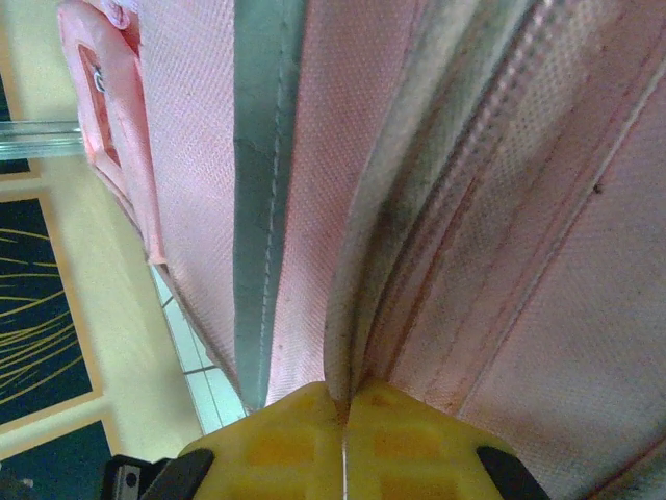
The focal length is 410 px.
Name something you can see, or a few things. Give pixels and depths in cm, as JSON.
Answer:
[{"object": "bag", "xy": [359, 314], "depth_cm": 8.1}]

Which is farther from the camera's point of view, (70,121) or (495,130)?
(70,121)

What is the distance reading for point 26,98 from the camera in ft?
1.877

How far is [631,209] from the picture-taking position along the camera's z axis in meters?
0.062

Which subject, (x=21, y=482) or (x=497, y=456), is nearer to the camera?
(x=497, y=456)

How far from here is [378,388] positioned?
0.272 feet

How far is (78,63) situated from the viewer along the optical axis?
0.821 feet

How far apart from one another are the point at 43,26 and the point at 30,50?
4.5 cm

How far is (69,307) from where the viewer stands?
1.993 feet

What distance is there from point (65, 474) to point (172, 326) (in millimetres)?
241

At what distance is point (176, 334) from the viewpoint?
0.564 metres

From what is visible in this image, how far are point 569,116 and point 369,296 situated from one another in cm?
4.5

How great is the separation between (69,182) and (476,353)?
0.743 metres

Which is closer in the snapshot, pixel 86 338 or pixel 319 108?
pixel 319 108

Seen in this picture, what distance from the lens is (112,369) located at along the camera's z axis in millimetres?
612

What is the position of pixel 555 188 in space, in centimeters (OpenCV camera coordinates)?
(3.6, -1.1, 6.6)

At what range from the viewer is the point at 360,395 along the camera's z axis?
8.0 centimetres

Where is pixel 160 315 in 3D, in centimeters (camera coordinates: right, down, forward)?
(-27.9, 9.8, 66.3)
